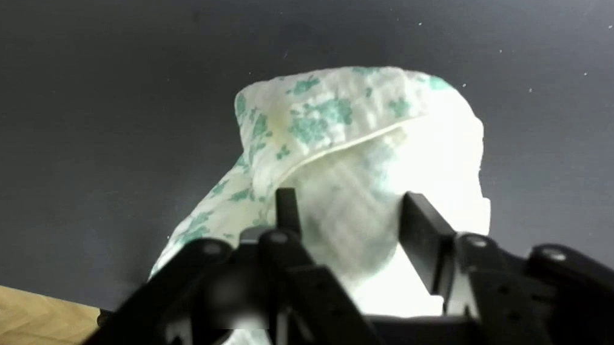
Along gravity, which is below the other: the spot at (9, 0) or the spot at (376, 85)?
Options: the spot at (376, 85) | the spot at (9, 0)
the spot at (9, 0)
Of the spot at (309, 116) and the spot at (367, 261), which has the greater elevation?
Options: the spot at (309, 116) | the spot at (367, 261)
the spot at (367, 261)
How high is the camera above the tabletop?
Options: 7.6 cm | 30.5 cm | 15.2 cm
30.5 cm
